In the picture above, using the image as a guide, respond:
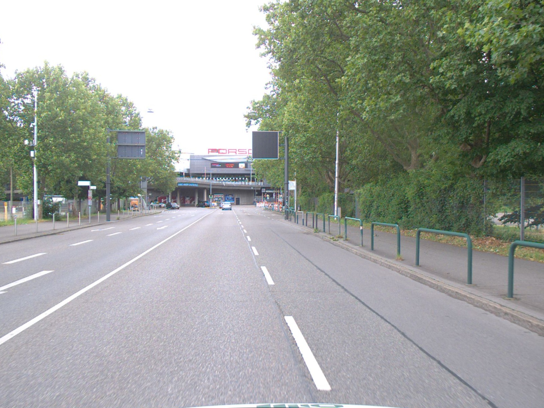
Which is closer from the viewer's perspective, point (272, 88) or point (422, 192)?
point (422, 192)

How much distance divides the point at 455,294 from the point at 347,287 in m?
1.91

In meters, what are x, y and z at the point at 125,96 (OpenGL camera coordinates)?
(-18.86, 13.14, -70.50)

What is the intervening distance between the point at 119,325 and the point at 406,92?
53.3 feet

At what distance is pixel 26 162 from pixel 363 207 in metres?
25.2

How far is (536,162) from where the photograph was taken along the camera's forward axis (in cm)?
1827

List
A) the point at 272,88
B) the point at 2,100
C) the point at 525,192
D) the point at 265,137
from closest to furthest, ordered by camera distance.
the point at 525,192 → the point at 2,100 → the point at 265,137 → the point at 272,88

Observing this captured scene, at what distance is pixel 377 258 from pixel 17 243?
51.1 feet

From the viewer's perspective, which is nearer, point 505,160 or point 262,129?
point 505,160

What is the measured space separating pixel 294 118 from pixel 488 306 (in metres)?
39.9

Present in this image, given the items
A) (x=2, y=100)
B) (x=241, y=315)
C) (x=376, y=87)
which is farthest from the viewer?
(x=2, y=100)

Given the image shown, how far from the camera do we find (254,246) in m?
19.5

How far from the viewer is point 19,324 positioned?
7.10 m

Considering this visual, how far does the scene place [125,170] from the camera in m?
70.1

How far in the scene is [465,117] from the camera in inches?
661

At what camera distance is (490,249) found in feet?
54.9

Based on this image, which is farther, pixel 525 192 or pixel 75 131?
pixel 75 131

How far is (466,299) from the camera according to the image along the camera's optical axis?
9.18 metres

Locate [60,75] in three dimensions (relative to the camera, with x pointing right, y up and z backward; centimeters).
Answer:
(-1589, 918, -4123)

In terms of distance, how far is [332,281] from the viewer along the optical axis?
11.0 meters

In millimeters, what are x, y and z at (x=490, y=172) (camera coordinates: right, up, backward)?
(7188, 986, -18040)

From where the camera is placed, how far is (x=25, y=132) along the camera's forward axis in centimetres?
5056

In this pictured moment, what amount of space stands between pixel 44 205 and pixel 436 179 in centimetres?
3333
